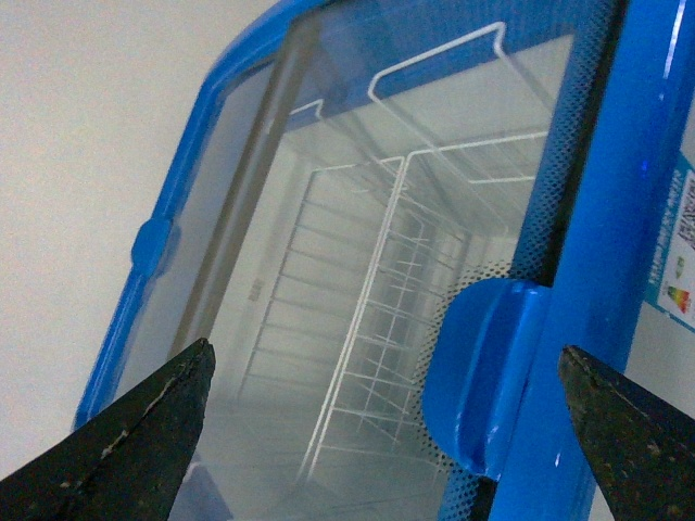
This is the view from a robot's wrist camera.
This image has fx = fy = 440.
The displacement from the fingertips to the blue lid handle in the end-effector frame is 4.2 cm to the right, 4.9 cm down and 4.2 cm forward.
